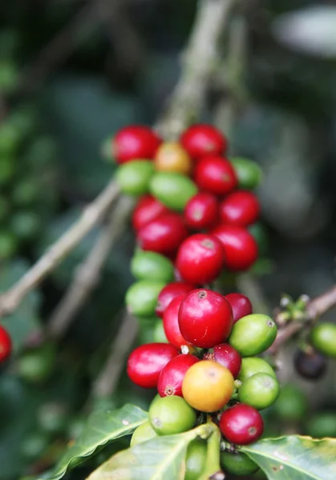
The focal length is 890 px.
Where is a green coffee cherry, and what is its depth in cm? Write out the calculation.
Position in the image: (253, 334)
Edges: (232, 346), (274, 322)
Size in pixels = sqrt((274 - 232)**2 + (346 - 322)**2) = 48 px
Actual size ~ 1.3 cm
Distance from the camera = focal length * actual size / size in pixels = 890 * 1.3 / 48 = 24.1 cm
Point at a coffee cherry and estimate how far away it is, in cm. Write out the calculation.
Position in the image: (205, 318)
Edges: (200, 289), (209, 347)
Size in pixels = sqrt((209 - 200)**2 + (347 - 289)**2) = 59 px
Actual size ~ 1.6 cm
Distance from the camera = focal length * actual size / size in pixels = 890 * 1.6 / 59 = 24.1 cm
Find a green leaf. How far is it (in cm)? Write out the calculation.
Position in the image: (149, 460)
Edges: (87, 479), (196, 435)
Size in pixels = sqrt((196 - 87)**2 + (479 - 435)**2) = 118 px
Actual size ~ 3.0 cm
Distance from the camera = focal length * actual size / size in pixels = 890 * 3.0 / 118 = 22.6 cm
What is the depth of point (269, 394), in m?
0.23
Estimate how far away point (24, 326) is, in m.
0.34
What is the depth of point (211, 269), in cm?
27.1
